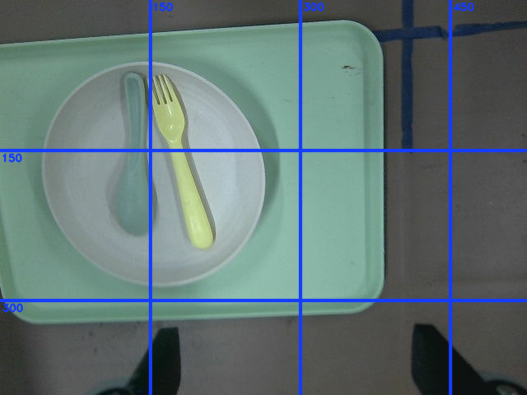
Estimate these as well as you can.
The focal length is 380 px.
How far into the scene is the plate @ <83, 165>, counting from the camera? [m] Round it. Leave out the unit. 0.35
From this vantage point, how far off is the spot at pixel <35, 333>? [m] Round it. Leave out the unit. 0.40
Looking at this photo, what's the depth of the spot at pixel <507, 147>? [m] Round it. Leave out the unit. 0.35
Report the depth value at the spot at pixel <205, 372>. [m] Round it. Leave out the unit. 0.40
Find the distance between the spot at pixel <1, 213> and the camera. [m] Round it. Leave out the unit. 0.37
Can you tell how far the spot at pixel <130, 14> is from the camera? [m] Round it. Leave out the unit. 0.33
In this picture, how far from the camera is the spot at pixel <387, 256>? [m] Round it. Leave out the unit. 0.37
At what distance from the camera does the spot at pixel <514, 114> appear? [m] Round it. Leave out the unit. 0.34
